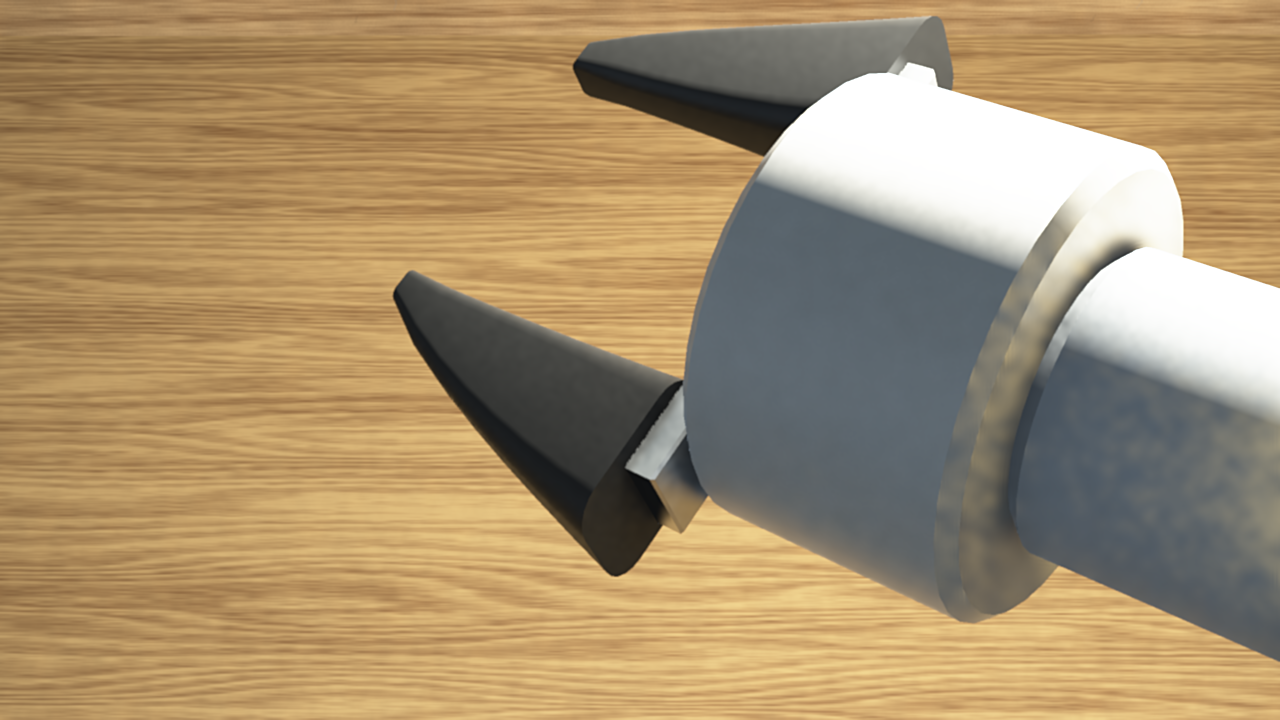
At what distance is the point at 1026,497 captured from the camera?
25.0cm

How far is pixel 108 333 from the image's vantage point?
0.783m

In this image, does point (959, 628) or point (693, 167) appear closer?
point (959, 628)

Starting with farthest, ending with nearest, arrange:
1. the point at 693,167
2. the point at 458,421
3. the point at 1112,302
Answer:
the point at 693,167
the point at 458,421
the point at 1112,302

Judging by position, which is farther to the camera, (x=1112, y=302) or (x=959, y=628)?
(x=959, y=628)

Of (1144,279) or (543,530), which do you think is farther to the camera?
(543,530)

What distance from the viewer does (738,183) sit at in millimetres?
830

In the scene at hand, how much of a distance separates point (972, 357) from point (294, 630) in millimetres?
504

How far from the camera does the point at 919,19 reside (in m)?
0.306

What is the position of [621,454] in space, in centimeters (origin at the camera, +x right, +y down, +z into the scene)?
(-0.3, 1.5, 27.2)

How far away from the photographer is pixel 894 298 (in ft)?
0.797

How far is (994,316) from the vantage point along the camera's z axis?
0.772 feet

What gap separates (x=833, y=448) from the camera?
25.0 cm

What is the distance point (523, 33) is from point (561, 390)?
63.4 centimetres

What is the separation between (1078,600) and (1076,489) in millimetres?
470

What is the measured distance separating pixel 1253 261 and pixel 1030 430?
1.961 feet

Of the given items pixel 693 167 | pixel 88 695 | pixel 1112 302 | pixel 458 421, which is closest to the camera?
pixel 1112 302

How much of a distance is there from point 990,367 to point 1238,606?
0.047 meters

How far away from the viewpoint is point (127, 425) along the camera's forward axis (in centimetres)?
75.3

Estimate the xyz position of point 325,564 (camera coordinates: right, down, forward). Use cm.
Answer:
(-13.0, 8.5, 70.9)

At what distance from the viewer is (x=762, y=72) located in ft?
1.033

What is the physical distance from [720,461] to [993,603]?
0.048 meters

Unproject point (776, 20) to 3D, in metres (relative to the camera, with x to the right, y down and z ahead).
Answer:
(0.070, -0.175, 0.883)
